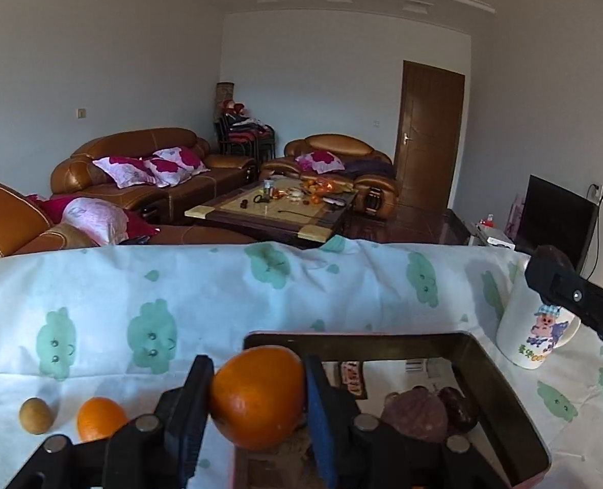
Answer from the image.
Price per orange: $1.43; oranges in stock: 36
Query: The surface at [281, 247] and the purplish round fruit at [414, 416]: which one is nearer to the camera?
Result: The purplish round fruit at [414, 416]
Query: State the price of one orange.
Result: One orange costs $1.43.
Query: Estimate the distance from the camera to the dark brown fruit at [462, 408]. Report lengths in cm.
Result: 18.0 centimetres
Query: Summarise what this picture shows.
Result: A black gripper holds an orange fruit above a tray on a cloth-covered surface, with a living room of brown sofas and a low table behind it.
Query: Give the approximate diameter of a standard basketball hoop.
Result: About 46 cm (18 inches)
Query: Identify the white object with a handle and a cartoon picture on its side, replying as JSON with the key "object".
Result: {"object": "mug"}
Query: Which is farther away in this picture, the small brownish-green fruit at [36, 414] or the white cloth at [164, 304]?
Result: The white cloth
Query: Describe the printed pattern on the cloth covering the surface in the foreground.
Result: Green cloud-like shapes, some with faces
